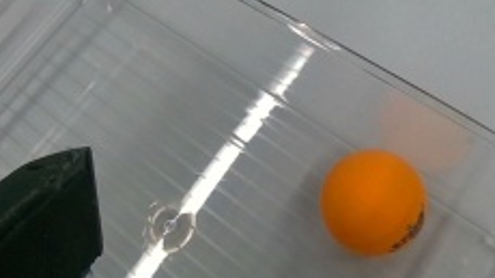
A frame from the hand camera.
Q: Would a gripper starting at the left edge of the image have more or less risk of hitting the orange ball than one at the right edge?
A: less
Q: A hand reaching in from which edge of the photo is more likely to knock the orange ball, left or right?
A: right
